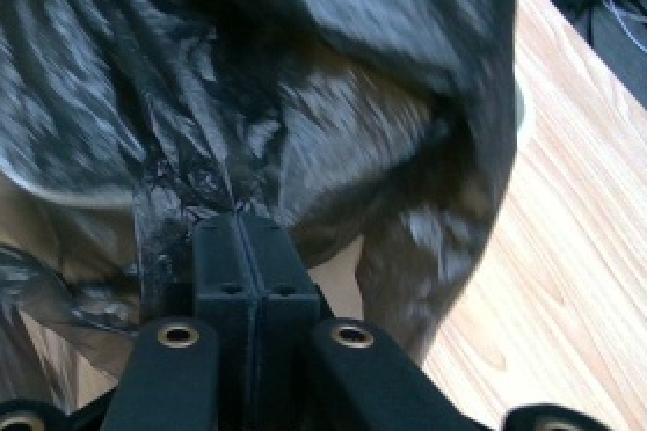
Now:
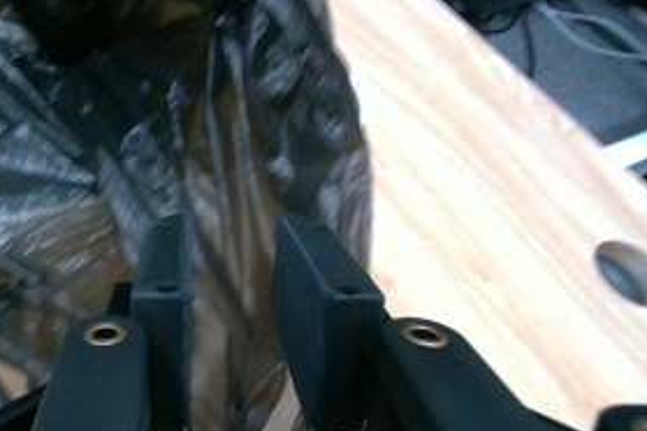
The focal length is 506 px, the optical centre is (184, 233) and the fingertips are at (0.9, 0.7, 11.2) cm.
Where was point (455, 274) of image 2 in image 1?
[528, 292]
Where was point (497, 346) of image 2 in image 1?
[566, 375]
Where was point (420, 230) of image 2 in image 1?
[499, 242]
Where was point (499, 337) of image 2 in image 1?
[569, 365]
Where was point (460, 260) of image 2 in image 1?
[533, 277]
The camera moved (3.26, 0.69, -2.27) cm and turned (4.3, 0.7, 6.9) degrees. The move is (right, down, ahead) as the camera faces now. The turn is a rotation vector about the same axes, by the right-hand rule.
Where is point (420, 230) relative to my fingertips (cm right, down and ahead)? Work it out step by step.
Same point in image 1: (499, 242)
Lens distortion: small
Without the rotation = (499, 242) rotated by (-4.3, -0.7, -6.9) degrees = (492, 242)
Parallax in x = 492 - 420 = 72 px
Pixels from centre = 492 - 184 = 308 px
Depth = (focal length × move right - pixels from centre × move ahead) / parallax = (506 × 3.26 - 308 × (-2.27)) / 72 = (1649.56 - (-699.16)) / 72 = 2348.72 / 72 = 32.6 cm
Right of the camera = (x - centre x) × depth / focal length = (420 - 184) × 32.6 / 506 = 15.2 cm
Down from the camera = (y - centre y) × depth / focal length = (230 - 233) × 32.6 / 506 = -0.2 cm
From the fingertips = (right, down, depth) - fingertips = (15.2, -0.2, 32.6) - (0.9, 0.7, 11.2) = (14.3, -0.9, 21.4) cm
Between the fingers? no
